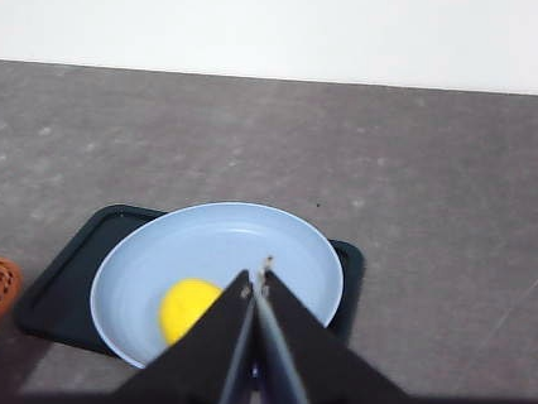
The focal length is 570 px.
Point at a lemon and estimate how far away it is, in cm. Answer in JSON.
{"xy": [186, 302], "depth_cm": 40.0}
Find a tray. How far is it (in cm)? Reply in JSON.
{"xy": [51, 309], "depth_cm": 47.4}
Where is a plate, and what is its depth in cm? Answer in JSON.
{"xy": [209, 243], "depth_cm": 51.8}
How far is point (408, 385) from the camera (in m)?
0.41
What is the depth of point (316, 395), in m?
0.08
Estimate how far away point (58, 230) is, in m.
0.56
